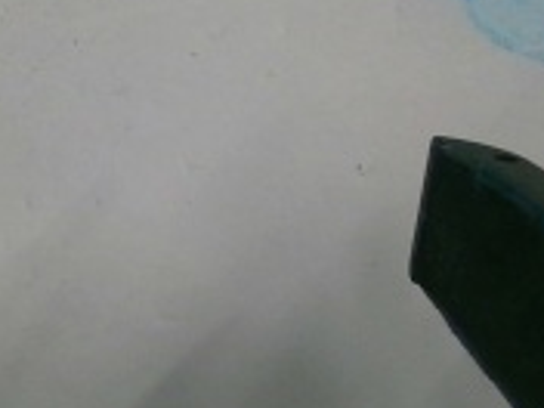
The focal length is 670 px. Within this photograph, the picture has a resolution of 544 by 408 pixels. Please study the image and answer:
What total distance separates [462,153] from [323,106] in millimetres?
59

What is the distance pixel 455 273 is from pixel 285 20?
0.092 m

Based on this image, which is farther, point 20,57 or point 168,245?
point 20,57

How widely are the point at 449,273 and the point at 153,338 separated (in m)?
0.057

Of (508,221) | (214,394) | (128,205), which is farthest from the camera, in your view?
(128,205)

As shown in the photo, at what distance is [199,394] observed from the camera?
0.401 ft

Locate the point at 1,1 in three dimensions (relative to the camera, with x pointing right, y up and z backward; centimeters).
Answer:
(-7.8, 5.9, -18.6)

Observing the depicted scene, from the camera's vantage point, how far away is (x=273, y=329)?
12.8cm

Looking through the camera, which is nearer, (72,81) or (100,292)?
(100,292)

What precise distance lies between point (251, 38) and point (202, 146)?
0.112 feet

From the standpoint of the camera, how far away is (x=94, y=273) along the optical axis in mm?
137

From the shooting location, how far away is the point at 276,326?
5.06 inches

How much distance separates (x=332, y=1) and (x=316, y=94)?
3.0cm

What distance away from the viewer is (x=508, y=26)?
164mm

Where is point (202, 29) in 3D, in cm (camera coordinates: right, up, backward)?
(-1.8, 4.4, -17.2)

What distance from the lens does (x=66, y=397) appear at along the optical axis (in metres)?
0.123

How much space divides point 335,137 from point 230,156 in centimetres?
2.3

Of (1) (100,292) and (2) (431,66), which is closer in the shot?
(1) (100,292)

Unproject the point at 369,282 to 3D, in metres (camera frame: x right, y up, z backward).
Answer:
(0.018, -0.015, -0.133)

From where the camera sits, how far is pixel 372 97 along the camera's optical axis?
0.156 m

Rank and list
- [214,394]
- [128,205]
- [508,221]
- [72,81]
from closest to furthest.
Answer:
[508,221] → [214,394] → [128,205] → [72,81]

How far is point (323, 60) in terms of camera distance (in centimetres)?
16.3

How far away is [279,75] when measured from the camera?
162mm
